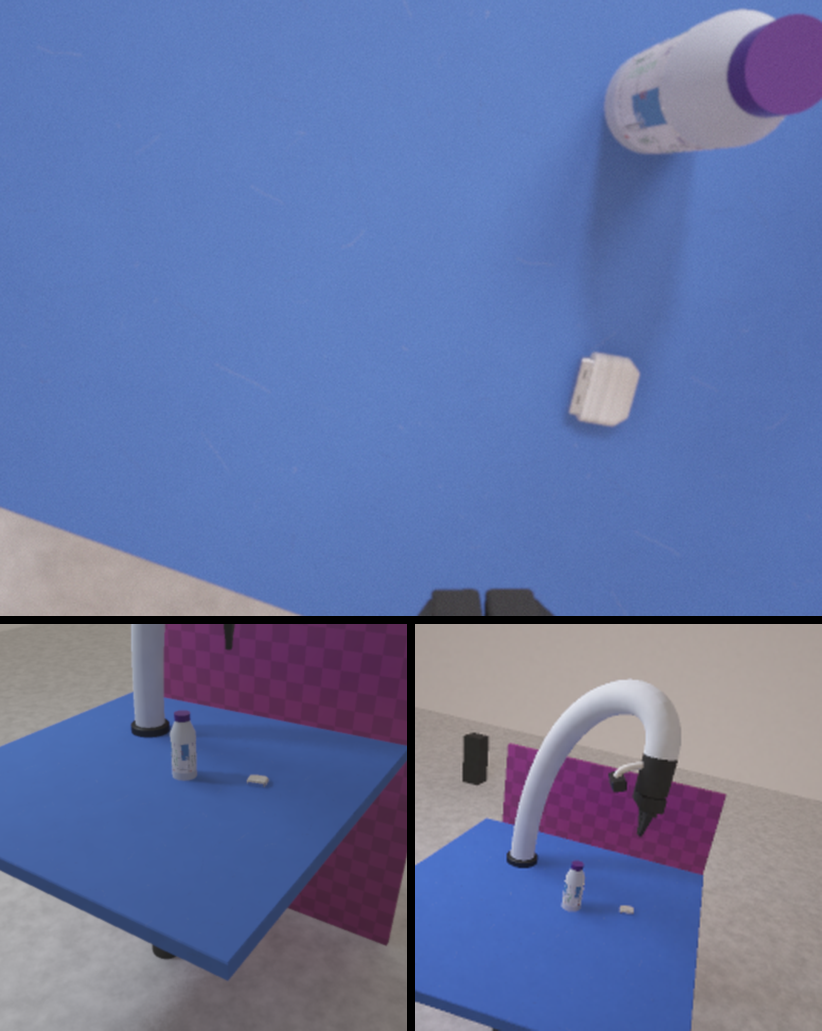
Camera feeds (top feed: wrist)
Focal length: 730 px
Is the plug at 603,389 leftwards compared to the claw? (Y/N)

N.

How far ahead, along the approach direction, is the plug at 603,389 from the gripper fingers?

About 10 inches.

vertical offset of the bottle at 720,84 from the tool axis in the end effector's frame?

Up 4 inches.

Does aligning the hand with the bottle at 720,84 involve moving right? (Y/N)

Y.

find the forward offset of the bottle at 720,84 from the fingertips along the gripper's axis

About 7 inches.

